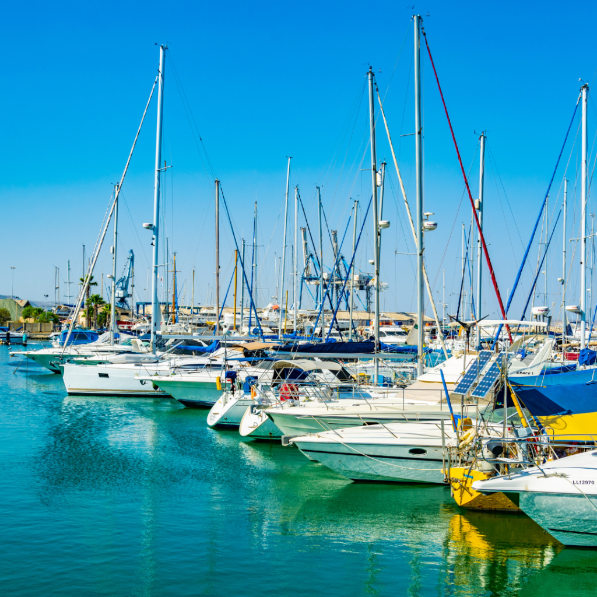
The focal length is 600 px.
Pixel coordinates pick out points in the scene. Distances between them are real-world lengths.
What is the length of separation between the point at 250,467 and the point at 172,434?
6098mm

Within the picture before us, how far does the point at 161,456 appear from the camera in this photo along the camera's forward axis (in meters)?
19.2

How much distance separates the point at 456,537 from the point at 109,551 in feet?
22.4

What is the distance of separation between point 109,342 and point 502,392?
41.2 meters

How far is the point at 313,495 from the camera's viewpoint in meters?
15.2

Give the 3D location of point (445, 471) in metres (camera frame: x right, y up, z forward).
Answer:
(3.39, -4.00, 13.81)

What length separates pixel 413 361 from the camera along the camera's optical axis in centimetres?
3328

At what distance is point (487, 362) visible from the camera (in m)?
14.5

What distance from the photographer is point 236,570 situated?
1048 centimetres

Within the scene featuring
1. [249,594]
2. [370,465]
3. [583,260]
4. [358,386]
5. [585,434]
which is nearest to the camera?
[249,594]

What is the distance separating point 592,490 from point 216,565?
686 centimetres

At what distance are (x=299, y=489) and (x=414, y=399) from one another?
18.5ft

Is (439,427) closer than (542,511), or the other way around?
(542,511)

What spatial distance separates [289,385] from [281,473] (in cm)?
539

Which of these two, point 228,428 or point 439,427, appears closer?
point 439,427

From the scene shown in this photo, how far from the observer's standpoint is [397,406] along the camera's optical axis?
1891 centimetres

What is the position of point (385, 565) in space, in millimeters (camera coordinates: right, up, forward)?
(1562, -4824, 10820)

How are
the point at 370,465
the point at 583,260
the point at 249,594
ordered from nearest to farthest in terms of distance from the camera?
the point at 249,594
the point at 370,465
the point at 583,260

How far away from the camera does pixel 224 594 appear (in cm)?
961

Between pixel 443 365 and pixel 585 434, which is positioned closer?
pixel 585 434

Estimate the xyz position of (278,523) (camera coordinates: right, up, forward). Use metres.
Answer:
(-0.42, -4.87, 12.96)

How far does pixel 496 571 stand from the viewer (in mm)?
10750

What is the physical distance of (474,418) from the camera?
17688 mm
